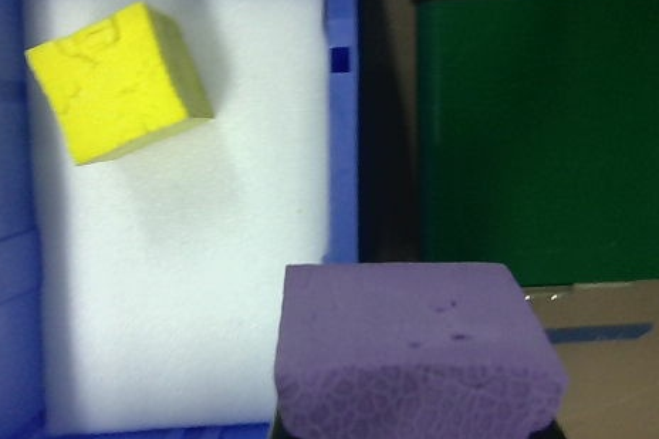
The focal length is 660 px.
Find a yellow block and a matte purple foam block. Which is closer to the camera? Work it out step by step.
Yellow block: pixel (120, 81), depth ≈ 30.8 cm
Matte purple foam block: pixel (419, 372), depth ≈ 12.6 cm
Compare the depths: 12.6 < 30.8
Answer: matte purple foam block
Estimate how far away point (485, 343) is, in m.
0.133
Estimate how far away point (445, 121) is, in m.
0.326
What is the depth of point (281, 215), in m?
0.373
